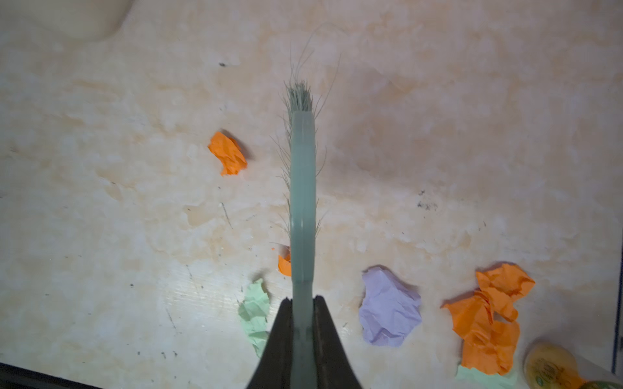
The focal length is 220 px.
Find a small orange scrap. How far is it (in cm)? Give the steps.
Pixel: (224, 146)
Edge pixels: (216, 132), (236, 174)
Apparent size = sqrt((236 - 216)^2 + (174 - 132)^2) = 47 px
Real size ≈ 5.9 cm
Depth = focal length * real size / apparent size = 220 * 5.9 / 47 = 27.6 cm
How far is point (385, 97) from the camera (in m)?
0.30
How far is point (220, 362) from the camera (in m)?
0.27
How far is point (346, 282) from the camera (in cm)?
28.0
